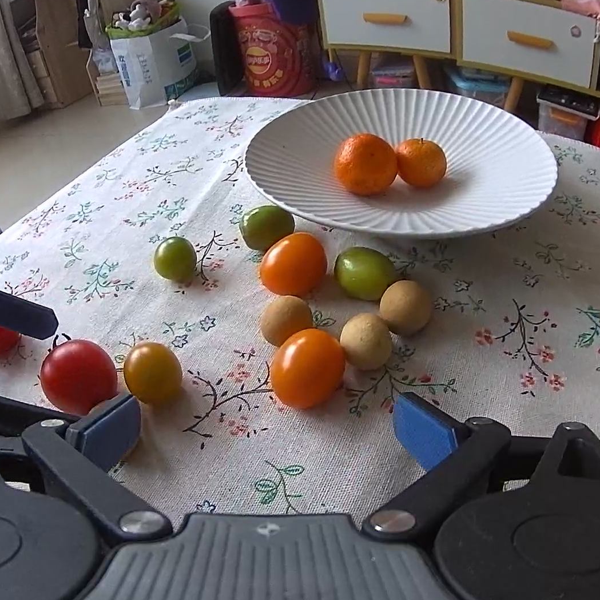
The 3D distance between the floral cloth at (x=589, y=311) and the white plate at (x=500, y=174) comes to 11 cm.
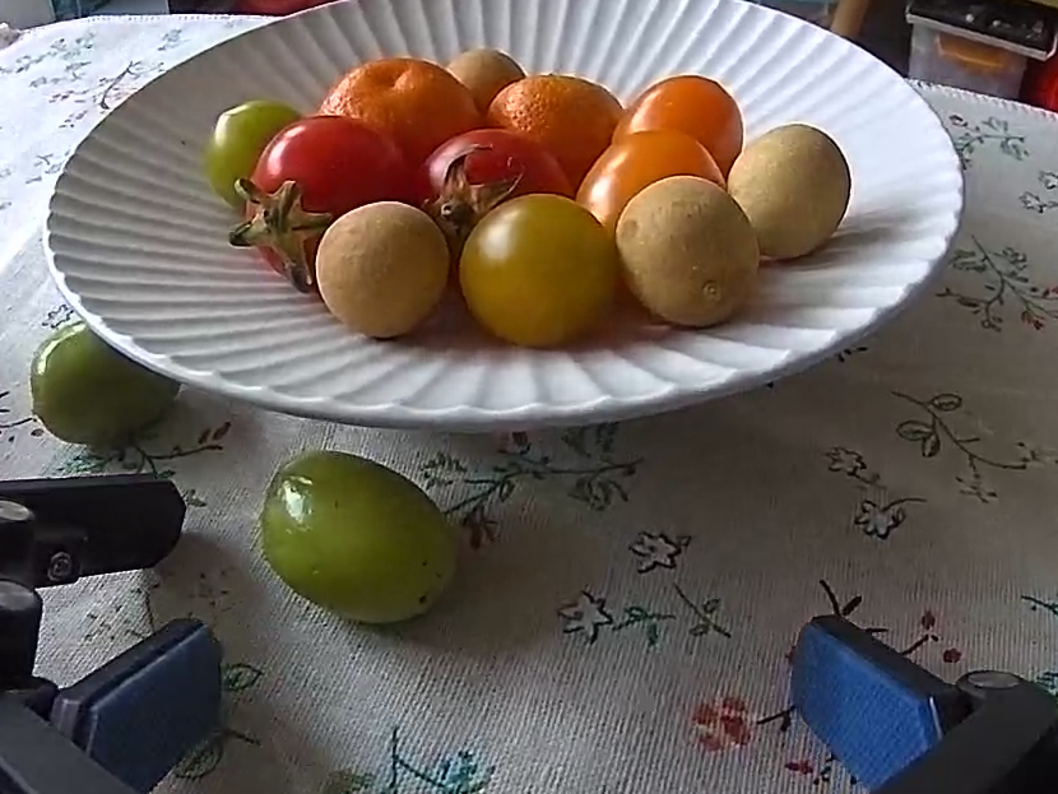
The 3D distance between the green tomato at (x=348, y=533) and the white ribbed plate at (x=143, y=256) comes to 8 cm.
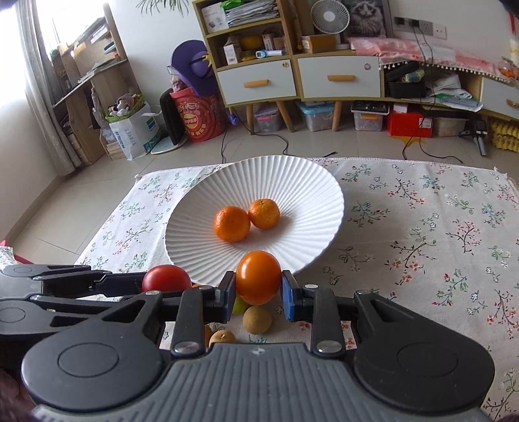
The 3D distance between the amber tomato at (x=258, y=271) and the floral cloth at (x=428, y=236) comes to 22 cm.
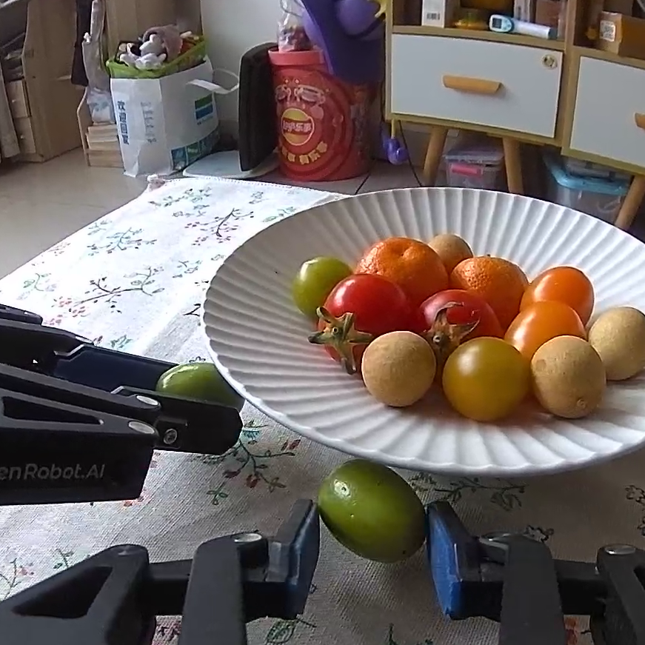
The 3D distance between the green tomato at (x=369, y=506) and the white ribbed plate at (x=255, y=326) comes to 10 cm.
